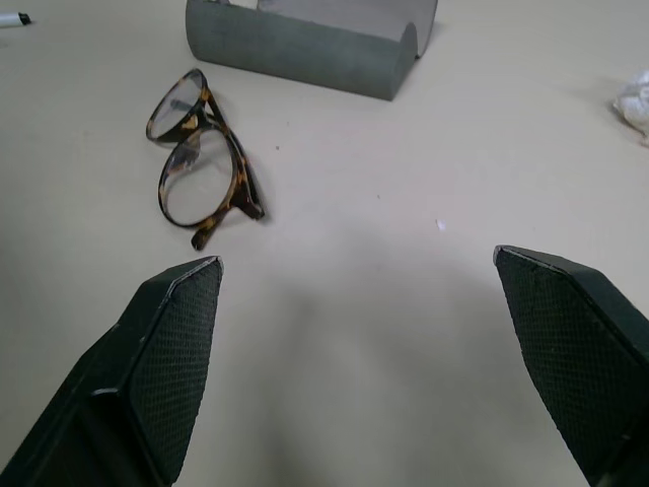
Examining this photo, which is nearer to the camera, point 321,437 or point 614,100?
point 321,437

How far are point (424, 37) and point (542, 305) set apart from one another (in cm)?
26.3

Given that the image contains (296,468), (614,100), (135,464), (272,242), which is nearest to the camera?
(135,464)

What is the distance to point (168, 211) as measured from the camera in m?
0.20

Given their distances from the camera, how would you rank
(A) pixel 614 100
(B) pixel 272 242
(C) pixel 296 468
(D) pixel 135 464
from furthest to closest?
(A) pixel 614 100 → (B) pixel 272 242 → (C) pixel 296 468 → (D) pixel 135 464

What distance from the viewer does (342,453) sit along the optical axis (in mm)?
115

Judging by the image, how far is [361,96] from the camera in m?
0.26

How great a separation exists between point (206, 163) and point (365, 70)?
0.11 meters

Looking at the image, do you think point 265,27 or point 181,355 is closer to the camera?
point 181,355

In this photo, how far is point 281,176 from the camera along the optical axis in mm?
210

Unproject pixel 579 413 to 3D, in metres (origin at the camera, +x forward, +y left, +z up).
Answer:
(0.070, -0.045, -0.029)

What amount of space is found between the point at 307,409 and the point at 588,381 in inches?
3.14

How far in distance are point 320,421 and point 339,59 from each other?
20.5 cm

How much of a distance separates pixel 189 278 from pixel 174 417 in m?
0.03

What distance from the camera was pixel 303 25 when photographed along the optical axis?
243mm

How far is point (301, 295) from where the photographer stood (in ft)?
0.52

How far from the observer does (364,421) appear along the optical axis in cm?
12.0

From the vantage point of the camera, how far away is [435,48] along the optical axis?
0.972 ft

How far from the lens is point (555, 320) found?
7.6 cm

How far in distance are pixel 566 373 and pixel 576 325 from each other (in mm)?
10

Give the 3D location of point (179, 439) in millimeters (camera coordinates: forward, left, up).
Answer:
(72, 25, -35)

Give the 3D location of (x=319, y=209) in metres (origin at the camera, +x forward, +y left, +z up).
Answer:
(0.193, -0.001, 0.016)

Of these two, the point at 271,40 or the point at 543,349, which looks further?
the point at 271,40
